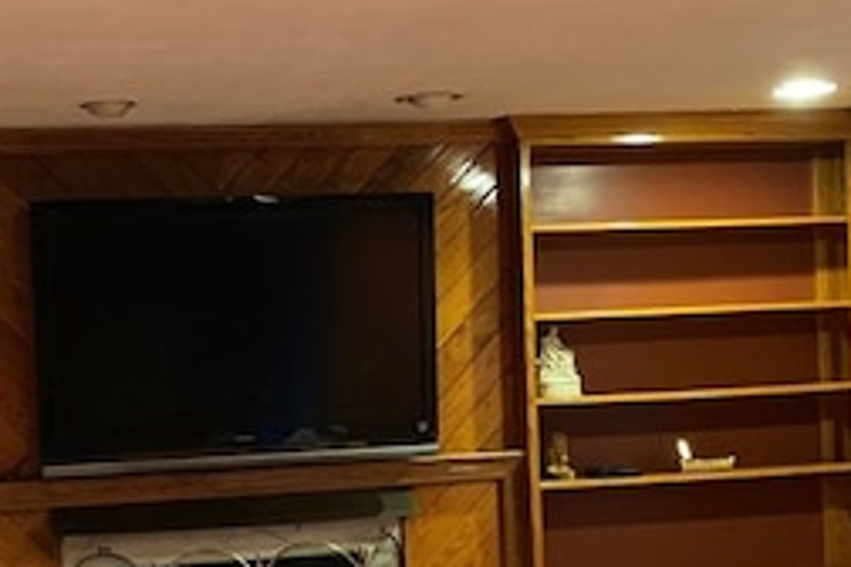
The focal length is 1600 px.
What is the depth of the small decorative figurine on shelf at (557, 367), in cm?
508.6
